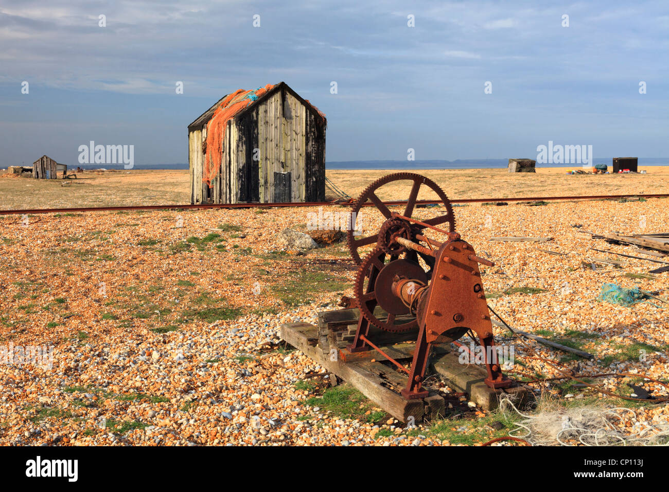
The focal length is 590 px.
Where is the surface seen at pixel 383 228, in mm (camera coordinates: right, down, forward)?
(566, -198, 6746)

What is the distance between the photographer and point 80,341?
843cm

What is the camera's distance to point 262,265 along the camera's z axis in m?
12.7

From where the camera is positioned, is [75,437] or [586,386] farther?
[586,386]

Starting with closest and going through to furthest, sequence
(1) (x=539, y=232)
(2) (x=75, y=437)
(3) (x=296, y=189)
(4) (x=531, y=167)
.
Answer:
(2) (x=75, y=437) < (1) (x=539, y=232) < (3) (x=296, y=189) < (4) (x=531, y=167)

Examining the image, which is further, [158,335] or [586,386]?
[158,335]

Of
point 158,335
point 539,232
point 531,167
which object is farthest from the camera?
point 531,167

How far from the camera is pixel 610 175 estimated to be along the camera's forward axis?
112ft

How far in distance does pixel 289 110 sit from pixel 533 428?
54.6 feet

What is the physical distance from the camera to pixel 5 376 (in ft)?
23.1

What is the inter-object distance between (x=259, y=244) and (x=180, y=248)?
185cm

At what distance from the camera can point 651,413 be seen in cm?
585

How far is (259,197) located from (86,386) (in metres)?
13.9

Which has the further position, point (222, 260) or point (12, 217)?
point (12, 217)

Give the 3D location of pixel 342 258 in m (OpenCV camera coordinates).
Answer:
(0.18, 0.28, 13.58)

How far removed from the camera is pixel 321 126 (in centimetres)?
2116

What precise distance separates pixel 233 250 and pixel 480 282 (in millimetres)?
8722

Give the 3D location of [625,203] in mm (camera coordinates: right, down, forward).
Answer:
(9942, -1450, 20016)

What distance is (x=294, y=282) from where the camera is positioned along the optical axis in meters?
11.6

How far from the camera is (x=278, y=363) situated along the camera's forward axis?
7895 mm

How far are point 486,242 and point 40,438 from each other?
11.0 metres

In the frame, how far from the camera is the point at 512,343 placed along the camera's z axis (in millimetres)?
8148

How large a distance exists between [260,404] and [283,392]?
429 millimetres
